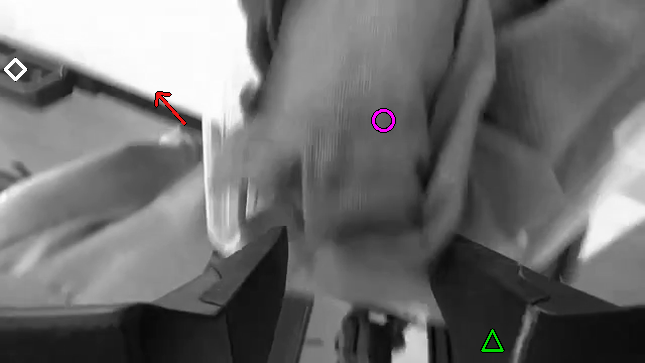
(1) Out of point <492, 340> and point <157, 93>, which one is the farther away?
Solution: point <157, 93>
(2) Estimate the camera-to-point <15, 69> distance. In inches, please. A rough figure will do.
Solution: 12
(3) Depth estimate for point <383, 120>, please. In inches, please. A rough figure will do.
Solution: 4
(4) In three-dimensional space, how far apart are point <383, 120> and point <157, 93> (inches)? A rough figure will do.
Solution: 13
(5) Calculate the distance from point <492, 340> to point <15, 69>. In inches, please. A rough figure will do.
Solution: 17
